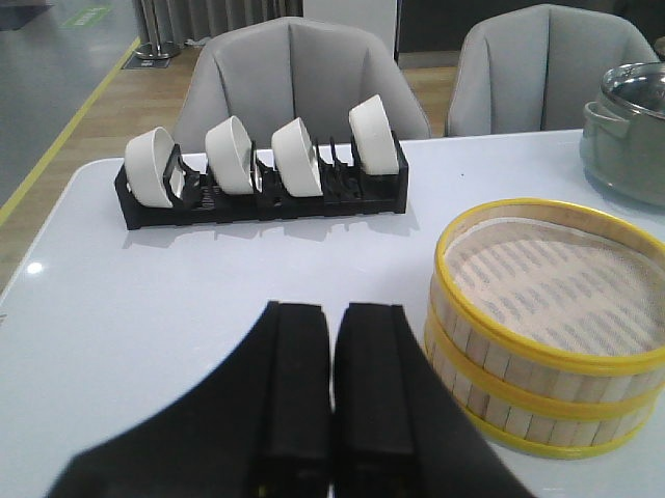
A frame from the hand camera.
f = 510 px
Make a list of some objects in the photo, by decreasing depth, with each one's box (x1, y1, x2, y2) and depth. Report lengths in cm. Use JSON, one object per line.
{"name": "gray chair", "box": [446, 4, 658, 136], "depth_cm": 106.3}
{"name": "gray chair", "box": [174, 18, 431, 153], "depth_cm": 99.0}
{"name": "black dish rack", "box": [114, 132, 408, 230], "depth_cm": 75.4}
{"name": "gray metal pot", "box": [580, 62, 665, 206], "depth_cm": 71.1}
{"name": "white cup", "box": [205, 116, 254, 195], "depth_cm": 68.9}
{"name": "white cup", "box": [349, 94, 399, 175], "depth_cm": 68.3}
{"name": "white cup", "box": [125, 127, 185, 208], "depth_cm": 68.1}
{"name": "white cup", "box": [271, 118, 323, 197], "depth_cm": 67.9}
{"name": "round yellow-rimmed basket", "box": [428, 199, 665, 458], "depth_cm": 45.1}
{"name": "round yellow-rimmed basket", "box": [424, 311, 656, 459], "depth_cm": 42.8}

